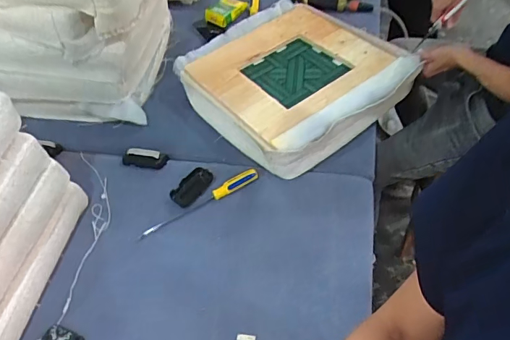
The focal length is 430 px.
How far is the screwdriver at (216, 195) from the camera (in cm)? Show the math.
Opposite edges: (142, 234), (258, 171)
Physical span parallel to the image plane ≈ 29.7 cm
Span in pixels = √((258 − 142)² + (234 − 171)²) = 132 px
Depth = focal length × physical span ÷ span in pixels = 430 × 29.7 ÷ 132 = 96.8 cm
